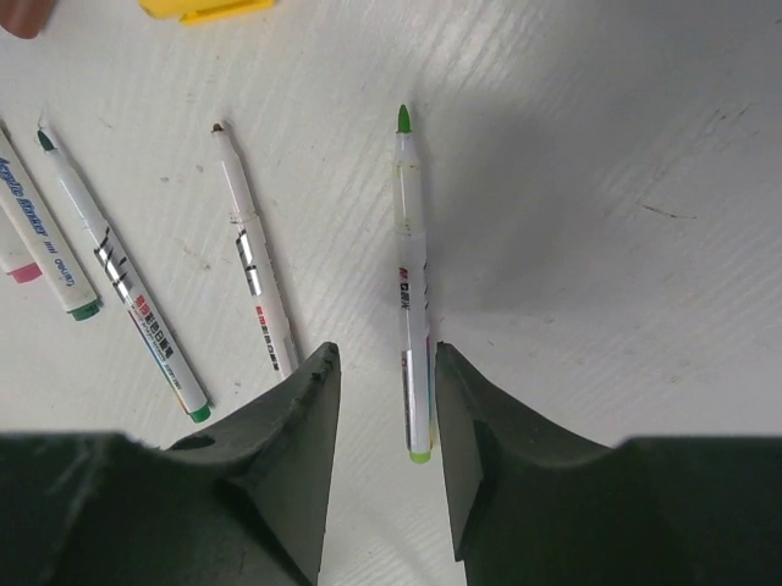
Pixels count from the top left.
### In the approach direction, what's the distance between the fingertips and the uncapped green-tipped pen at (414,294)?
0.8 inches

